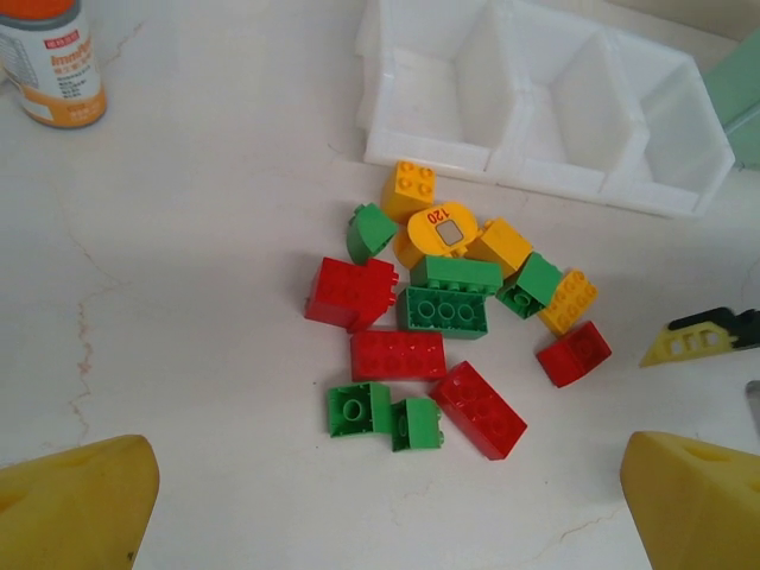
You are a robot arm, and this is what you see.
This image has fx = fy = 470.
[request] Which would be the incorrect pick if the instruction was 'take the one on the left in this view', the green brick seen at x=453, y=314 or the yellow brick seen at x=576, y=293?
[reply] The yellow brick
[request] Reading the picture like a line of English text, which of the green brick seen at x=453, y=314 or the yellow brick seen at x=576, y=293 would you reach first?
[reply] The green brick
